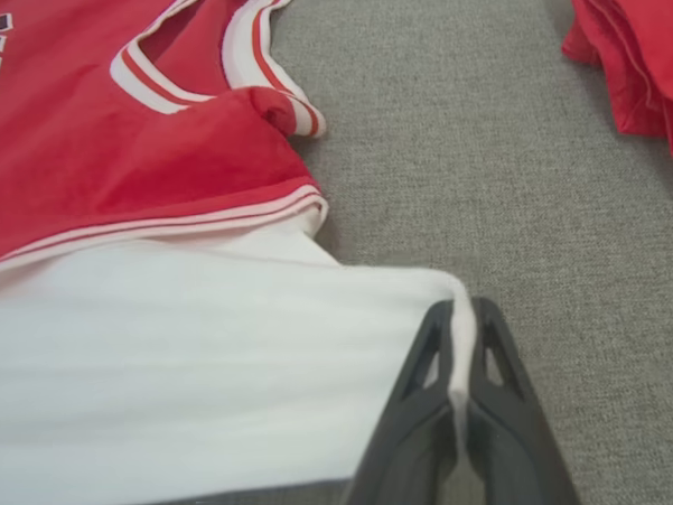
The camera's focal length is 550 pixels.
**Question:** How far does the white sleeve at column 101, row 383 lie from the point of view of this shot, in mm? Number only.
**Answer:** 161

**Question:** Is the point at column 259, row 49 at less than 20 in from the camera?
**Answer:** Yes

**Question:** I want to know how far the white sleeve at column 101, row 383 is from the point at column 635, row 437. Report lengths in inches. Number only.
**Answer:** 5.5

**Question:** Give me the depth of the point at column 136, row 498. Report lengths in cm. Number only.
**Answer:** 14.5

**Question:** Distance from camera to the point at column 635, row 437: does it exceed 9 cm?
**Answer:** Yes

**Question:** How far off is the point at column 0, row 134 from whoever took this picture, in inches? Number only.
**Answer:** 10.0

